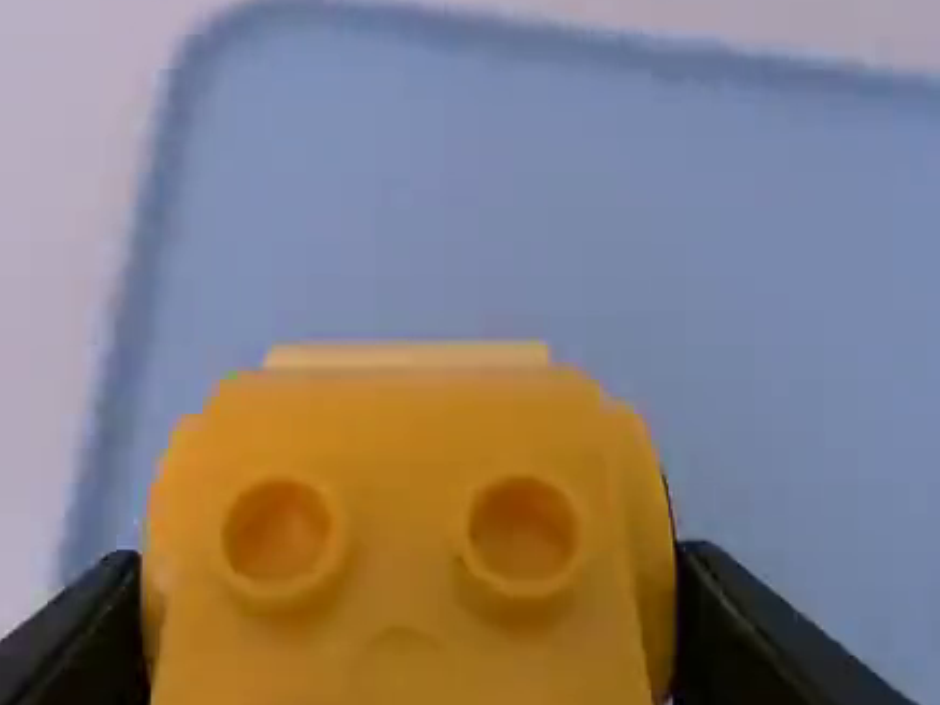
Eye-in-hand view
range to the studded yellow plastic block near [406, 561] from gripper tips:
2.9 cm
